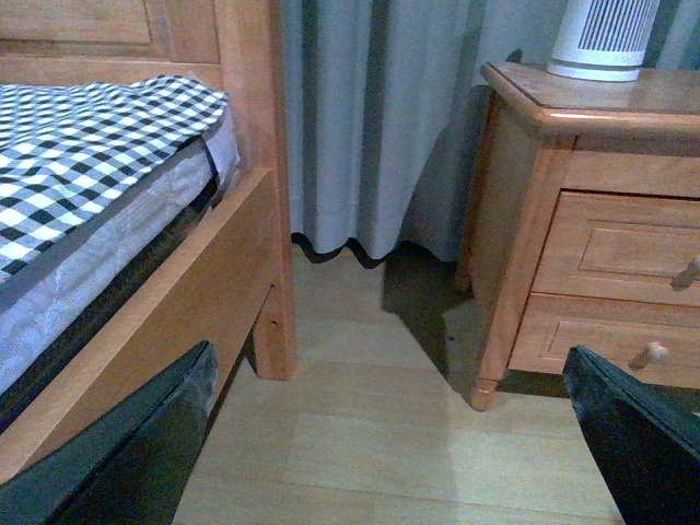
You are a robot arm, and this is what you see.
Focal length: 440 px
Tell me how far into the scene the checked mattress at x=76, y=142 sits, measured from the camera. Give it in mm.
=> 315mm from the camera.
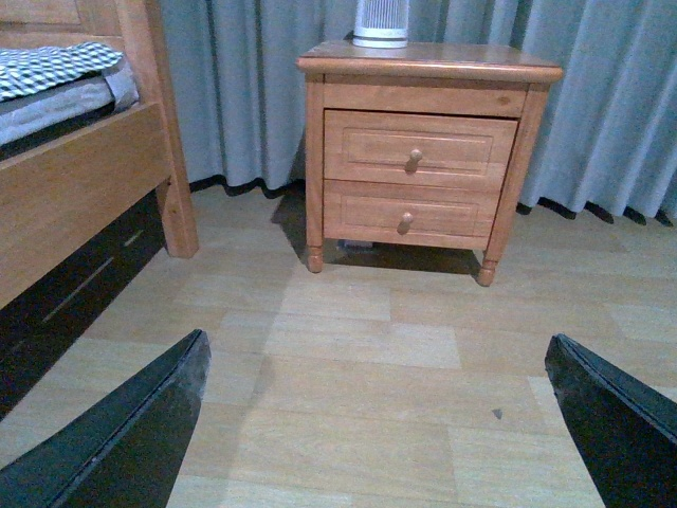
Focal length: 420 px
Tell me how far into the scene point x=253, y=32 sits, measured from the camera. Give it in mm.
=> 1087mm from the camera.
